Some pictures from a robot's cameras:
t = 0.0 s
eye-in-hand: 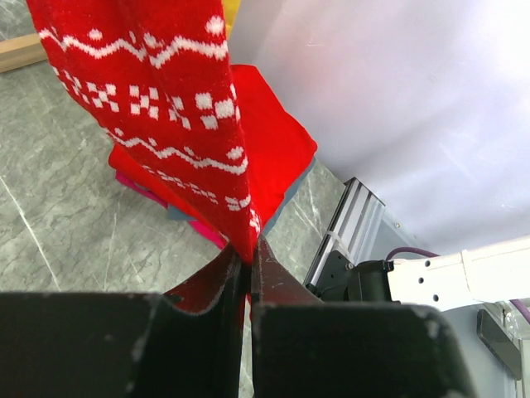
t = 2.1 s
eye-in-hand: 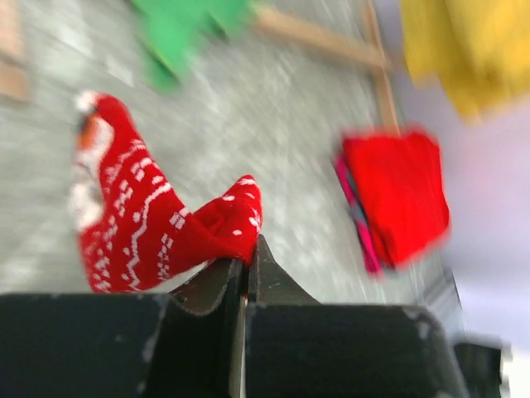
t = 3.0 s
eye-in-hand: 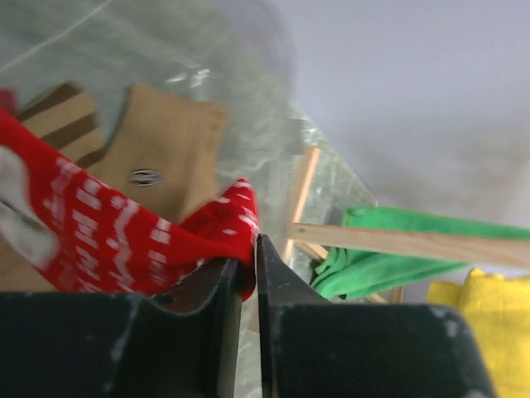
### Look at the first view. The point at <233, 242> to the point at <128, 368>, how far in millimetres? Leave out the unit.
91

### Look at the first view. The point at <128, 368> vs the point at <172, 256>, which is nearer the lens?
point at <128, 368>

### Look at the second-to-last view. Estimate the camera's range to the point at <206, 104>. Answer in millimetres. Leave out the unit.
369

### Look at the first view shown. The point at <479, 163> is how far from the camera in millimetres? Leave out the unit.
547

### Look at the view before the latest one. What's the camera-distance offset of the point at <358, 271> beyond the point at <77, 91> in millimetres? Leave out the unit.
225

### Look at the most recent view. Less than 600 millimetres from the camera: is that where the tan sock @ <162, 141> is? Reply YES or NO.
YES

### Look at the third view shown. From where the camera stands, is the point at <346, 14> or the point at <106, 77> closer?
point at <106, 77>

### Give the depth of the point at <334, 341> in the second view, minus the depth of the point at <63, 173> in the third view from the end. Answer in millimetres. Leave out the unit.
-343

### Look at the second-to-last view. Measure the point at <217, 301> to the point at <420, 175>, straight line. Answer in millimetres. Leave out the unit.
605

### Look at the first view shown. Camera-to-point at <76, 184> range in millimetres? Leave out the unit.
378

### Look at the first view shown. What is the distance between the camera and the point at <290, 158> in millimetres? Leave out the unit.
519

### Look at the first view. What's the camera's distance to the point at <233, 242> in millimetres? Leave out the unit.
121

